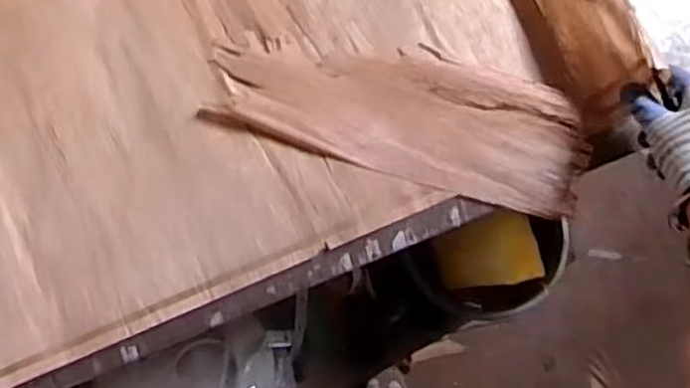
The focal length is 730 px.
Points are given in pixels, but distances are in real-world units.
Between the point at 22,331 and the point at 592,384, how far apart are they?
1127 mm

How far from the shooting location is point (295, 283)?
0.690 meters

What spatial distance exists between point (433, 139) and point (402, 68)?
0.254 feet

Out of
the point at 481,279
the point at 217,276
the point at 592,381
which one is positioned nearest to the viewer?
the point at 217,276

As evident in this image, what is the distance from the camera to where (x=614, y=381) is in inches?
56.59

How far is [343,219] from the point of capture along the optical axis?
69.3 centimetres

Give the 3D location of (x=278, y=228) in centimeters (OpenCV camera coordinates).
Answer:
(-6.2, 3.2, 69.2)

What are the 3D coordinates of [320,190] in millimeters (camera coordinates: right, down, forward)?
(-23, -3, 696)

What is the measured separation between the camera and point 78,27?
0.724 meters

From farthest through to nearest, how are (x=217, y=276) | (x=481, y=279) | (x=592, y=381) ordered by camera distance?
1. (x=592, y=381)
2. (x=481, y=279)
3. (x=217, y=276)

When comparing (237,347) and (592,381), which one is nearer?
(237,347)

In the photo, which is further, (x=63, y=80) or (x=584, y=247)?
(x=584, y=247)

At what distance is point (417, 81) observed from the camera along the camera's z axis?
0.715 metres

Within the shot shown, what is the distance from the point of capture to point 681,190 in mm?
597

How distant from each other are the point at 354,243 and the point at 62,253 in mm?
271

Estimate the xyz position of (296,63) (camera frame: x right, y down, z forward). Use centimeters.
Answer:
(-4.7, -12.8, 71.7)

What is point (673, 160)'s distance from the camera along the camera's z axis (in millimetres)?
611

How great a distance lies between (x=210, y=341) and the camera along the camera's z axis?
32.12 inches

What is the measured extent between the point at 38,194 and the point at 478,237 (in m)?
0.464

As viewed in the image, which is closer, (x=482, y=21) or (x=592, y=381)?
(x=482, y=21)

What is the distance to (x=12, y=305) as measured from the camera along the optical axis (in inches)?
26.39

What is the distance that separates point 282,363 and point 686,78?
0.513m

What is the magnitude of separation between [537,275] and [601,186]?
2.649 feet
